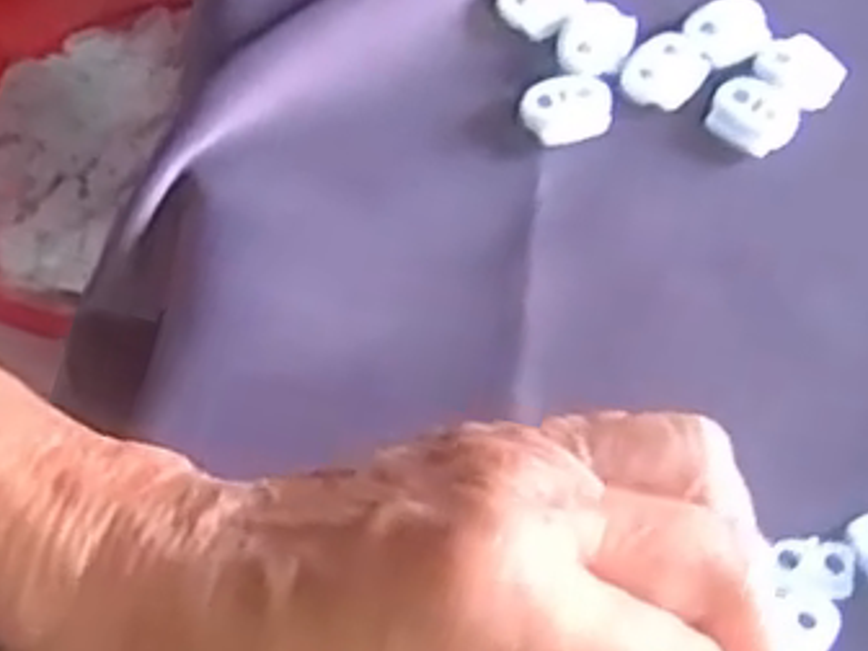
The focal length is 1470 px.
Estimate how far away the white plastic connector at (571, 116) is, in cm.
38.2
